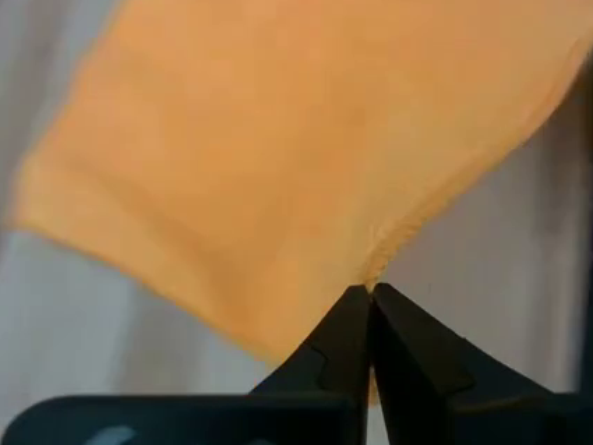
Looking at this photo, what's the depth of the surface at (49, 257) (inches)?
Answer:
10.6
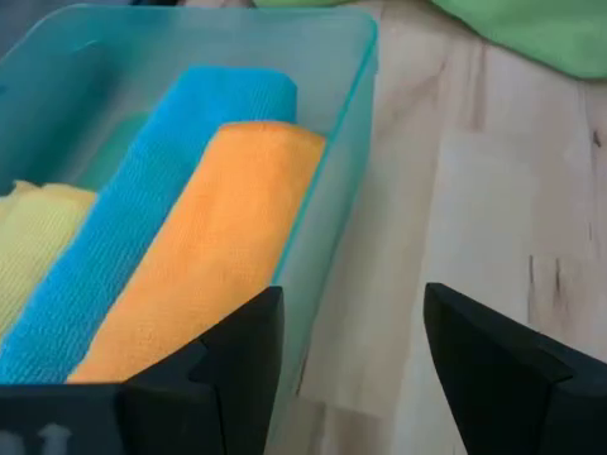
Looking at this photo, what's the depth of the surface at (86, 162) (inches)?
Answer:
9.9
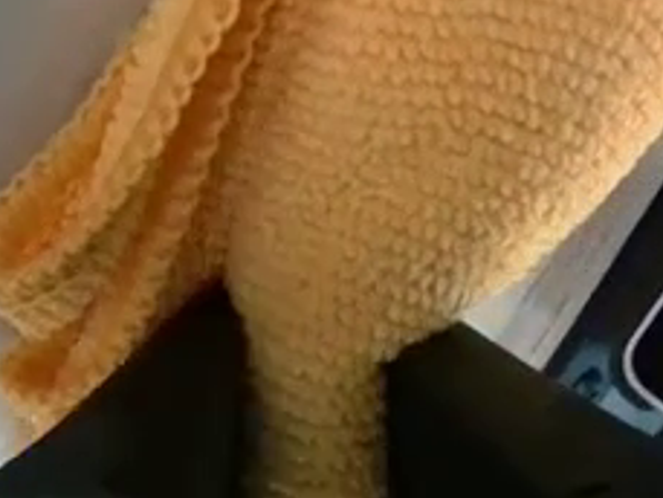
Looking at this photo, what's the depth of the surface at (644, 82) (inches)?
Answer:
3.5
